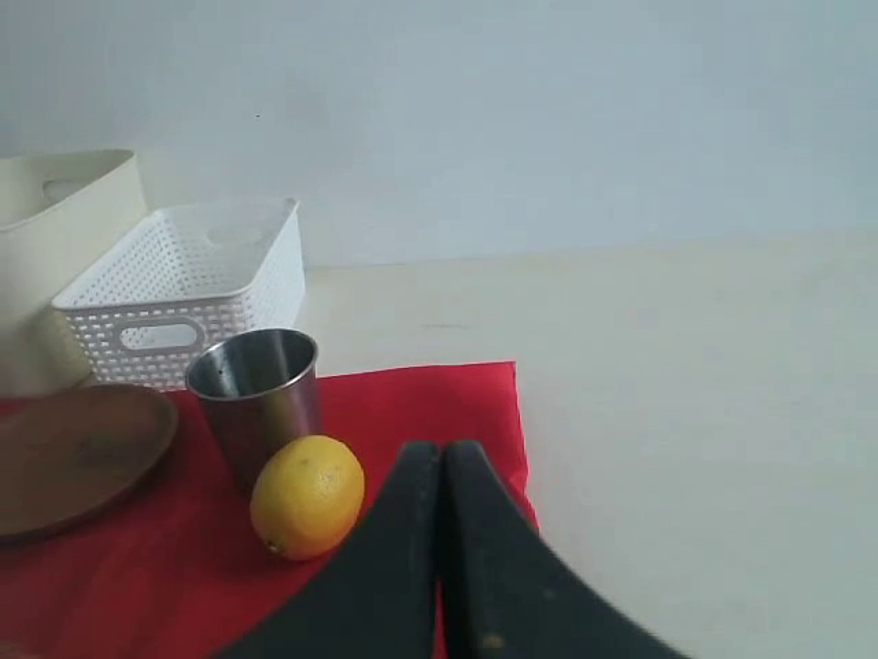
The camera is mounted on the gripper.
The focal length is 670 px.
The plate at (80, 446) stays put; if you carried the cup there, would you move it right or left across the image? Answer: left
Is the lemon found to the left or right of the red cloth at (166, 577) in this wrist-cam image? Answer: right
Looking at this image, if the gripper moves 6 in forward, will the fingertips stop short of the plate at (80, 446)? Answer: Yes
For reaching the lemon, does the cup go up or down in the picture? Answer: down
